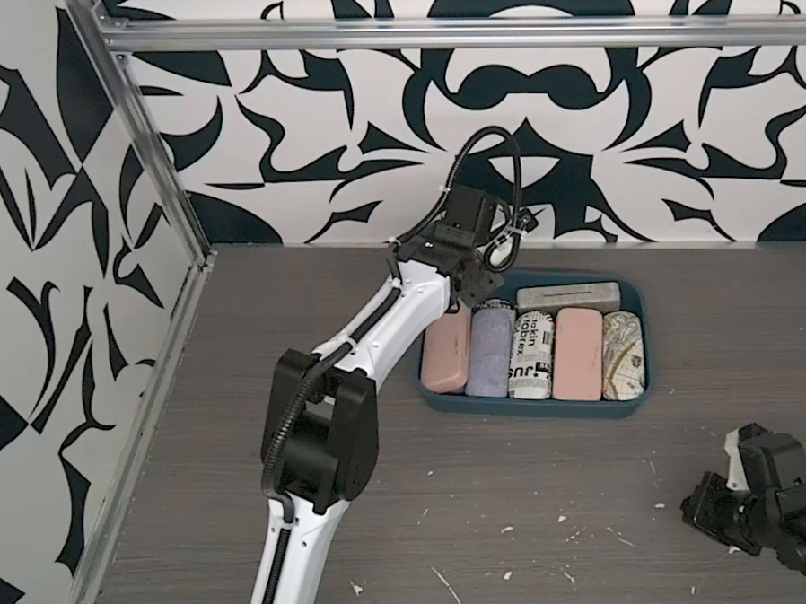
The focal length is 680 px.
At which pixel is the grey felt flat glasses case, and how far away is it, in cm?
(606, 294), 105.2 cm
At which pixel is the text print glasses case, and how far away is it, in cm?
(530, 365), 98.8 cm
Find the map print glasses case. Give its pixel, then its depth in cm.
(624, 363), 99.0 cm
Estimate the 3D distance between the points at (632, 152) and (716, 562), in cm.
64.5
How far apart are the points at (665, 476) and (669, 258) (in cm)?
44.7
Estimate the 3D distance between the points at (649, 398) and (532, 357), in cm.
17.8
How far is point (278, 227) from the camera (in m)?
1.236
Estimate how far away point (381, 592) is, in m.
0.852
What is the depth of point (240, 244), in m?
1.261
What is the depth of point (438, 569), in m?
0.870
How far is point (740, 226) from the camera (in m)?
1.258
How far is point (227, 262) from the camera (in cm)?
122.9
